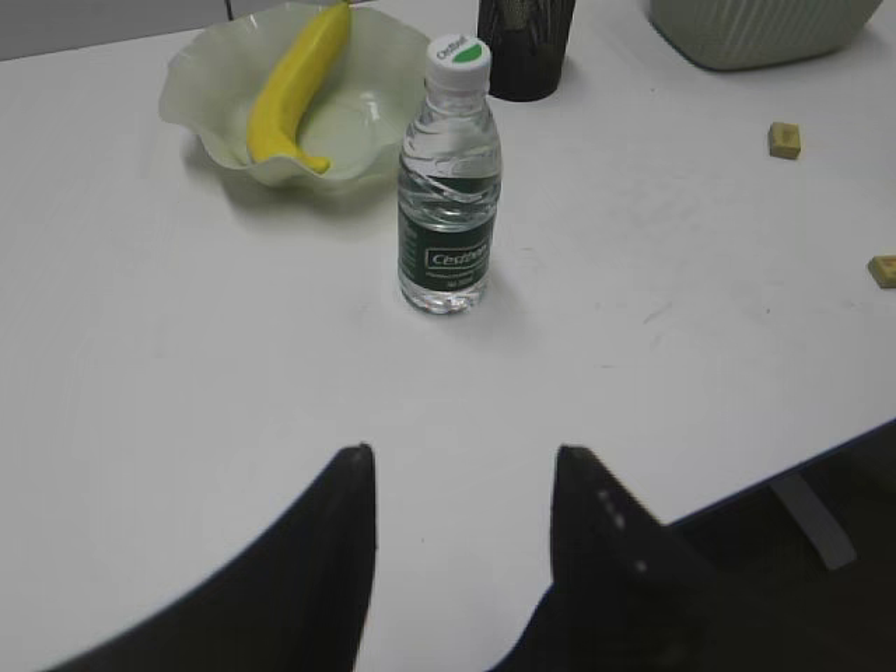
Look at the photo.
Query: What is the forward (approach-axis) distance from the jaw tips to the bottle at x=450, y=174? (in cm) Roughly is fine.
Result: ~26 centimeters
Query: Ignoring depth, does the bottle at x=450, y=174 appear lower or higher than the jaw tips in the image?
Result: higher
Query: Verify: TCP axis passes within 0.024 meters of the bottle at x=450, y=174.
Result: yes
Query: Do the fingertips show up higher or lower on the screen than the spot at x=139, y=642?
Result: higher
